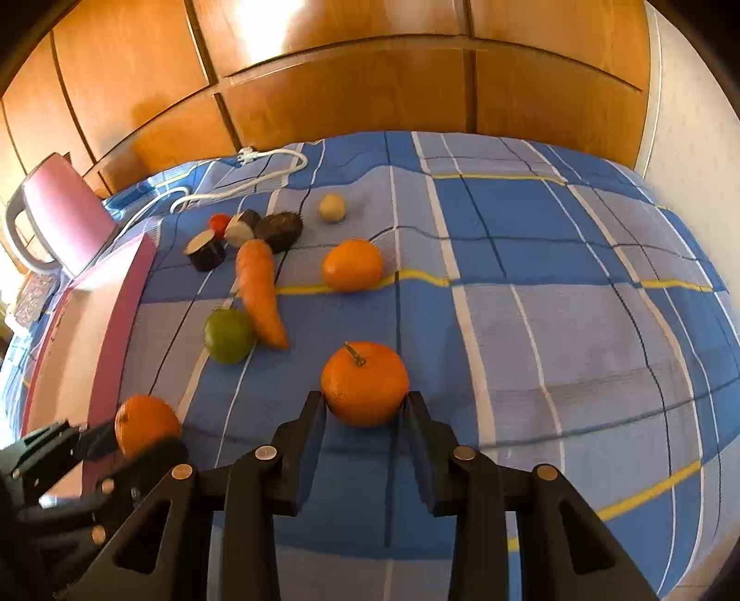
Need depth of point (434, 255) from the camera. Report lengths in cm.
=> The camera is 19.2 cm from point (434, 255).
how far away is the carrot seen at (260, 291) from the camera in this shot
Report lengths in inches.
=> The carrot seen at (260, 291) sits about 6.7 in away.
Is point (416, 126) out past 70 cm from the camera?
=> Nope.
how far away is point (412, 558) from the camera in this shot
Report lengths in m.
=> Estimated at 0.086 m.
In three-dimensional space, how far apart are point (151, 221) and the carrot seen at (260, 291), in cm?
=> Just about 28.9 cm.
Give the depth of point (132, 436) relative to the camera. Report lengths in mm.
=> About 94 mm from the camera.
